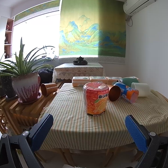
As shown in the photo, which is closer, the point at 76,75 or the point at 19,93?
the point at 19,93

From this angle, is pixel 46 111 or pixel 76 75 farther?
pixel 76 75

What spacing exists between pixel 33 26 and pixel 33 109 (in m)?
2.88

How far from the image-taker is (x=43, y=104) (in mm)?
397

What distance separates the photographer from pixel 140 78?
131.7 centimetres

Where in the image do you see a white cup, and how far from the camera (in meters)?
[140,89], 0.366 meters

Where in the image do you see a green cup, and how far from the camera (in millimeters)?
[129,80], 447 millimeters

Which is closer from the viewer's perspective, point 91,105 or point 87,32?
point 91,105

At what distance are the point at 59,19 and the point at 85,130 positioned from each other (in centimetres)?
214.4

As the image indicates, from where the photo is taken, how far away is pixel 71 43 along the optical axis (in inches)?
67.85

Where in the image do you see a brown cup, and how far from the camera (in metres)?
(114, 93), 0.375 metres

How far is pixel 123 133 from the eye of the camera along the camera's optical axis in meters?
0.22

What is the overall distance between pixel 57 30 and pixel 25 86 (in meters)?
1.93

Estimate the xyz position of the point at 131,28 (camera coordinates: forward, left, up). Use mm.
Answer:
(1440, -994, 1247)

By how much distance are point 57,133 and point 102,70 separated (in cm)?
107.7

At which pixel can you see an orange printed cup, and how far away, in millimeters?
[96,99], 257 millimeters

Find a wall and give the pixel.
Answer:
(167, 62)

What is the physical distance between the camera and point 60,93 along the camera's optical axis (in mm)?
453

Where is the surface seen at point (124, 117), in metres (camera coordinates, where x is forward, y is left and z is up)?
(0.265, -0.137, -0.115)

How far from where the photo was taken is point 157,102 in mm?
322

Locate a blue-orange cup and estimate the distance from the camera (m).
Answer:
[128, 92], 0.340 m

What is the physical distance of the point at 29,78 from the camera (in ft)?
1.12

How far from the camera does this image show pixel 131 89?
13.58 inches
